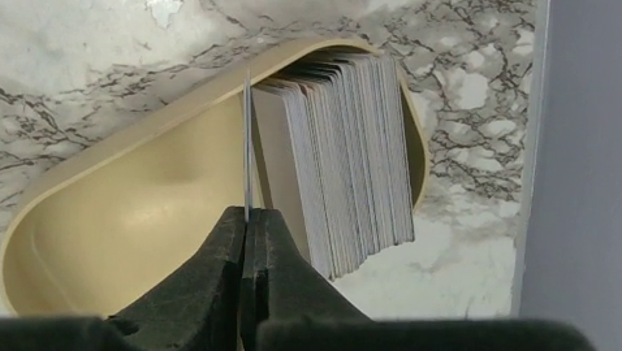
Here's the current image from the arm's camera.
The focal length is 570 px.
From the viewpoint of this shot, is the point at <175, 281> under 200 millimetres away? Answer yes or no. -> Yes.
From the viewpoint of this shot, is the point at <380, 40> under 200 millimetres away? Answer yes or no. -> No.
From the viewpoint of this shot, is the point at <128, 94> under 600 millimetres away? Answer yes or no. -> Yes.
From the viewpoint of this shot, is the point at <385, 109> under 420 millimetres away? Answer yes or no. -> Yes.
